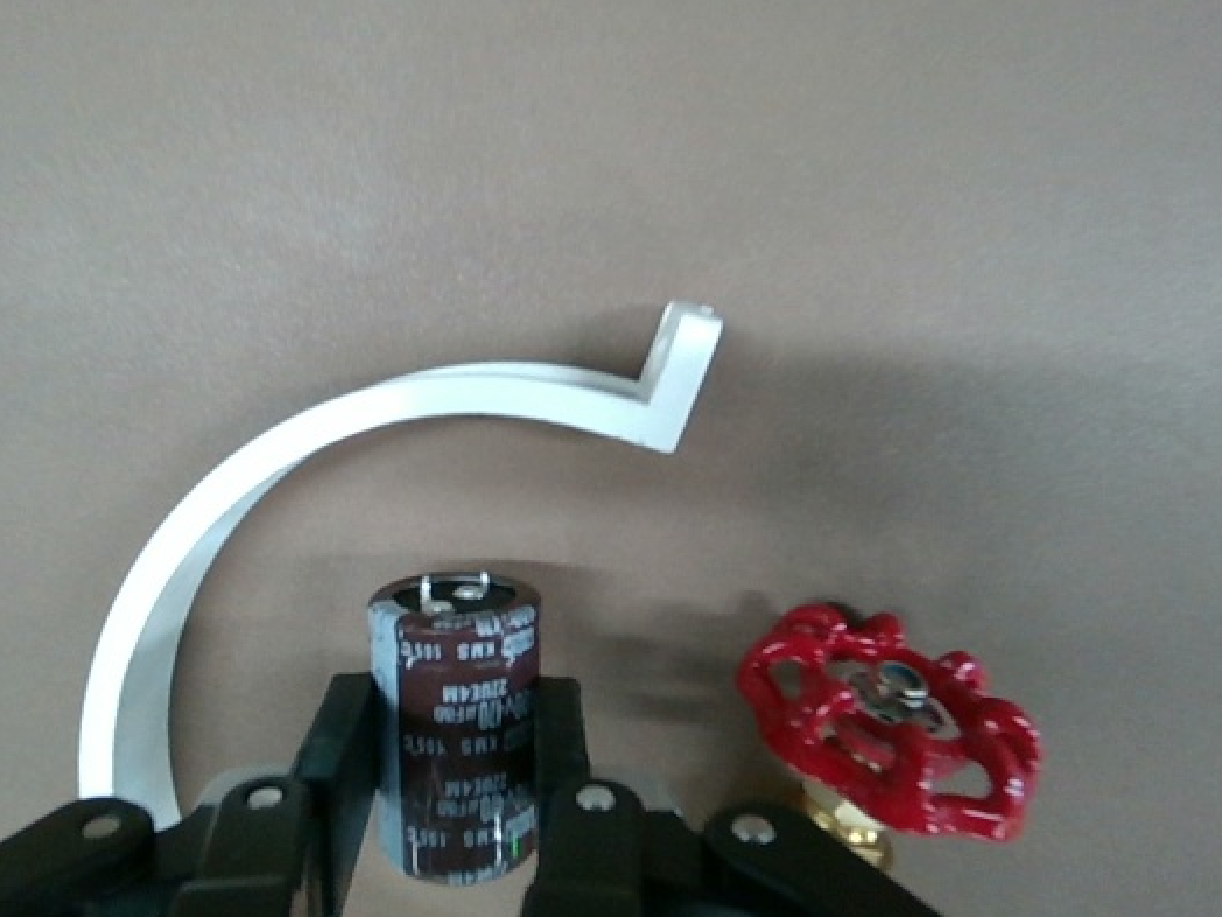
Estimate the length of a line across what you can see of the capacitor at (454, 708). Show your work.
Physical size ≈ 5.1 cm
Opposite edges: (454, 575), (454, 883)
Size in pixels = 883 − 575 = 308 px
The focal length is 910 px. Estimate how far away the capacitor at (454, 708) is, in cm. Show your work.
Depth = focal length × physical size / size in pixels = 910 × 5.1 / 308 = 15.1 cm
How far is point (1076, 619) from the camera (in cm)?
18.5
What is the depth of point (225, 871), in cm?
9.9
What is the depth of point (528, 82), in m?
0.183
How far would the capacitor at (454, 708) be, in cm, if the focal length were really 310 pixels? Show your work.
Depth = focal length × physical size / size in pixels = 310 × 5.1 / 308 = 5.1 cm
